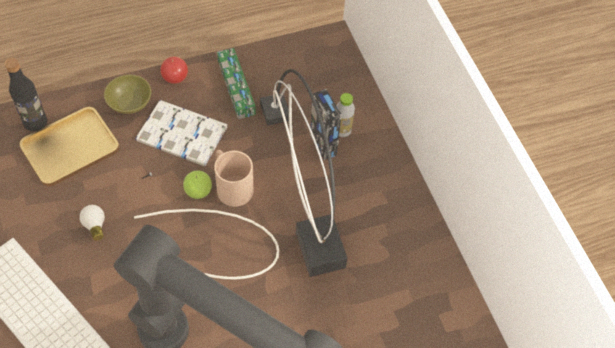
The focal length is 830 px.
Input: i need the depth for the box near (236,83)
Reply in plain English.
Output: 214 cm or so.
Input: Can you tell me whether the point at (49,288) or the point at (355,23) is closer to the camera? Reply in plain English.
Output: The point at (49,288) is in front.
Input: What's the depth to the mug near (233,171)? Reply in plain English.
Output: Maybe 202 cm.
Input: whats closer to the camera the point at (114,70) or the point at (213,217)
Reply in plain English.
Output: The point at (213,217) is the nearer one.
Input: the depth at the point at (210,119)? Reply in plain English.
Output: 212 cm.
Input: what is distance of the point at (244,41) to the camera
Reply in plain English.
Output: Depth: 307 cm.
Input: The point at (497,294) — depth? Reply in plain English.
Output: 181 cm or so.
Input: Length of the straight line joining the mug near (233,171) and the point at (244,41)? Reply in plain English.
Output: It comes to 115 cm.
